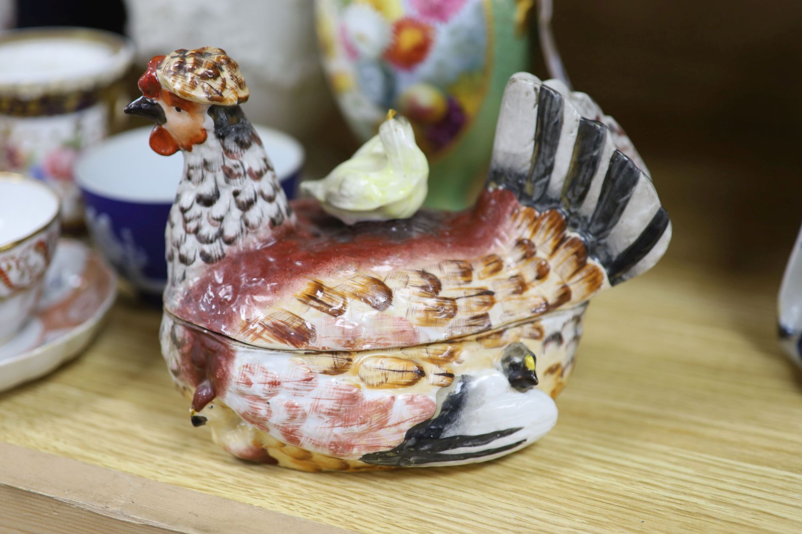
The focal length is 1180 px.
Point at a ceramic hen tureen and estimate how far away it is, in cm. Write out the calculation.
Location: (390, 285)
Endpoints: (166, 293), (659, 256)
Size in the image = sqrt((659 - 166)^2 + (293 - 256)^2) = 494 px
Physical size: about 16.2 cm
Distance from the camera = focal length * physical size / size in the image = 1180 * 16.2 / 494 = 38.7 cm
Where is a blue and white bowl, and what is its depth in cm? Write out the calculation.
Location: (149, 198)
Endpoints: (86, 224), (296, 142)
Size in the image = sqrt((296 - 86)^2 + (224 - 142)^2) = 225 px
Physical size: about 9.6 cm
Distance from the camera = focal length * physical size / size in the image = 1180 * 9.6 / 225 = 50.3 cm
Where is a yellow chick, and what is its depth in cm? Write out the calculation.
Location: (376, 177)
Endpoints: (326, 211), (419, 148)
Size in the image = sqrt((419 - 326)^2 + (211 - 148)^2) = 112 px
Physical size: about 3.8 cm
Distance from the camera = focal length * physical size / size in the image = 1180 * 3.8 / 112 = 40.0 cm
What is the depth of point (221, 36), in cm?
55.6
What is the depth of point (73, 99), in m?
0.551
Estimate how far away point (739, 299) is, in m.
0.529
